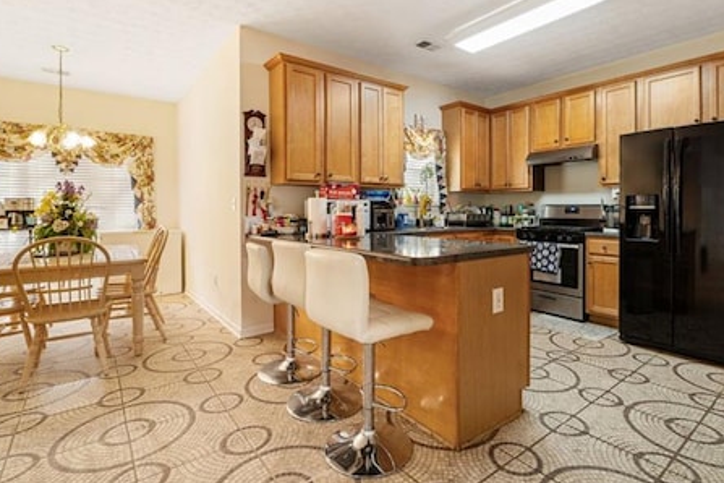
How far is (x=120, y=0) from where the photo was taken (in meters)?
3.12

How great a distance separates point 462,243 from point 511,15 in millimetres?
1955

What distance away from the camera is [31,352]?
281 cm

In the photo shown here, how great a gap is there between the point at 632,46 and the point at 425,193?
2.63 m

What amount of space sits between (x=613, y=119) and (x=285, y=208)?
3442 mm

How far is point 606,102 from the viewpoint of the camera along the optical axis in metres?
3.93

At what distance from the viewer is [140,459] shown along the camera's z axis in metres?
1.98

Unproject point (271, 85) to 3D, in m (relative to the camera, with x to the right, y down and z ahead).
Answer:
(-0.82, -1.46, 3.71)

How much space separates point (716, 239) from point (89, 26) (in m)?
5.36

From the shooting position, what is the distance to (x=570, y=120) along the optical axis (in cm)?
425

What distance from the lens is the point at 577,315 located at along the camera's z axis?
3.93 metres

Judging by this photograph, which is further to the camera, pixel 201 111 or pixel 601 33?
pixel 201 111

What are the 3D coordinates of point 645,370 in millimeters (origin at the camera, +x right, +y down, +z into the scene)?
(2036, 915, 2761)

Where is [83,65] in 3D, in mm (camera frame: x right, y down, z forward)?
(-2996, -1922, 4495)

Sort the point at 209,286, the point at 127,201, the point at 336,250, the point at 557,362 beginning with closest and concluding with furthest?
the point at 336,250, the point at 557,362, the point at 209,286, the point at 127,201

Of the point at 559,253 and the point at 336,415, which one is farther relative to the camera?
the point at 559,253

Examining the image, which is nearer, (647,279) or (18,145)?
(647,279)

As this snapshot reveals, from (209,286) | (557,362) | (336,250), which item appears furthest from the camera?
(209,286)

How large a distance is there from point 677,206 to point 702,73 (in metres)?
1.38

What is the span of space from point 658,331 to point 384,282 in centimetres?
243

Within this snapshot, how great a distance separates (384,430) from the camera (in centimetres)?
212

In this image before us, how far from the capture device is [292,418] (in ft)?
7.49

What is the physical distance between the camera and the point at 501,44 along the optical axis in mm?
3725
